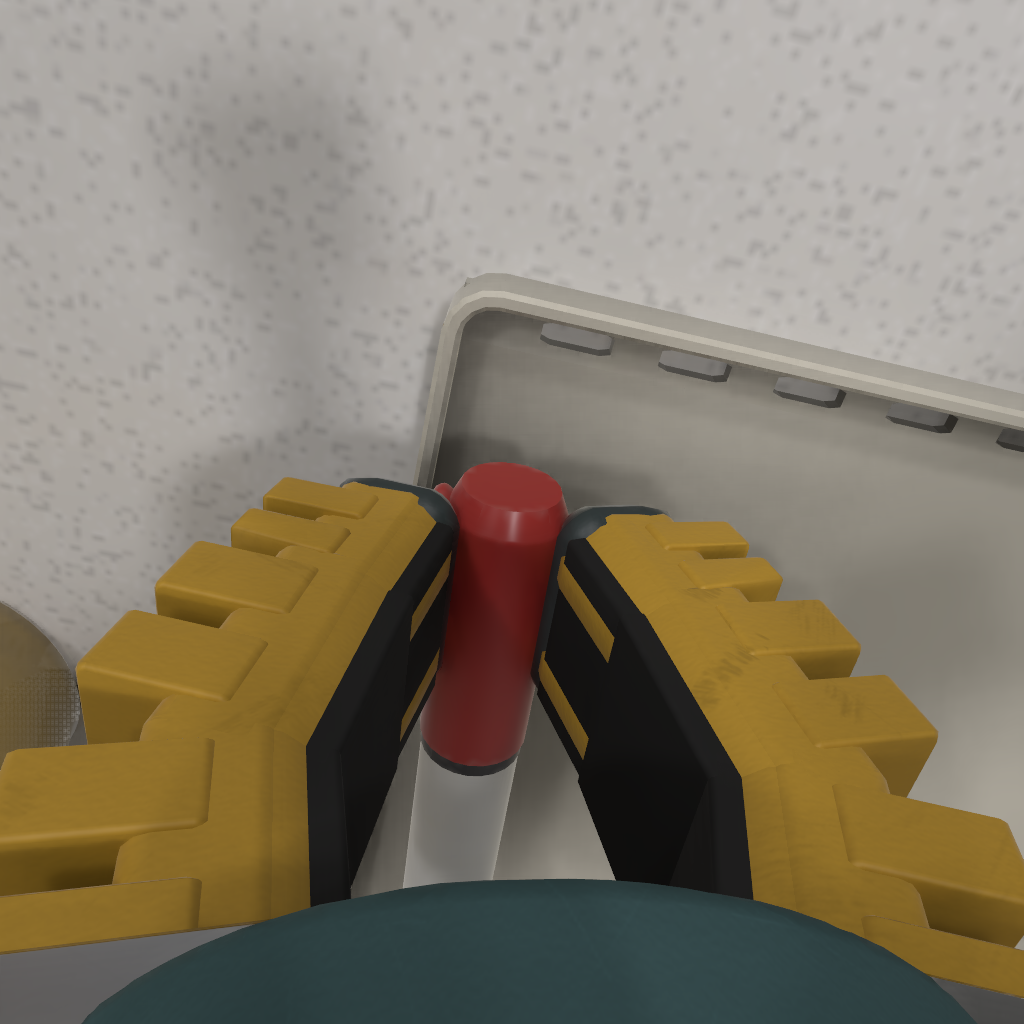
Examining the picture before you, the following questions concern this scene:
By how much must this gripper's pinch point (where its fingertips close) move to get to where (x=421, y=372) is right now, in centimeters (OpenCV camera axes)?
(-1.3, -4.0, 2.4)

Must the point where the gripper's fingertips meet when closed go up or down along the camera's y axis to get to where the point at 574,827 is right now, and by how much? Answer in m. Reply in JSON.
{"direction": "down", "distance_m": 0.056}

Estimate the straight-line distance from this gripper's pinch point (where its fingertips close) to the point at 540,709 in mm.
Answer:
63

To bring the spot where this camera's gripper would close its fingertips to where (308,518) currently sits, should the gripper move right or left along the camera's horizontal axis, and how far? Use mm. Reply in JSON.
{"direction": "left", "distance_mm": 24}

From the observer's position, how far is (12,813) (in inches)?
2.44

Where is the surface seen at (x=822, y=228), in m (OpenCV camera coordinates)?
(0.047, -0.043, 0.128)

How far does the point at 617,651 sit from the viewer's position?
0.100 metres

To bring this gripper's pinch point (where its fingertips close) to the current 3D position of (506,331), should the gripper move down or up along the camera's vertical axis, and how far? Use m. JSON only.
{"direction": "up", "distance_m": 0.045}

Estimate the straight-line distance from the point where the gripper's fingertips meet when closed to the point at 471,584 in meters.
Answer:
0.007

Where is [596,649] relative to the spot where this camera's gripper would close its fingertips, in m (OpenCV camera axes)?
(0.013, 0.001, -0.011)

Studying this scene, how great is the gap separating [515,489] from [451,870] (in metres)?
0.074

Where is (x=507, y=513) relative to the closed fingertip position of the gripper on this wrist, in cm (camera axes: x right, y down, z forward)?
(0.1, -1.6, -0.5)

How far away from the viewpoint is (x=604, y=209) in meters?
0.127

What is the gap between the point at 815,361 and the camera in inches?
5.07

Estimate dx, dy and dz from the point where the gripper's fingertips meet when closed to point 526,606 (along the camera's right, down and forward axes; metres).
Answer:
(0.004, -0.003, 0.002)

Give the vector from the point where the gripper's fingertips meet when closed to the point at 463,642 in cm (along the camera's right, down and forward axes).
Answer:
(-0.5, 0.3, 0.6)

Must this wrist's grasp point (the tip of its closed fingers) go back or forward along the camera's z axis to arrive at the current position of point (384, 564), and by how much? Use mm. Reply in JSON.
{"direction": "back", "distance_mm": 18}

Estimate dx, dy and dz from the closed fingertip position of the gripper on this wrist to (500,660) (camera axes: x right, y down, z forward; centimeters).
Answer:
(0.0, 0.6, 0.6)
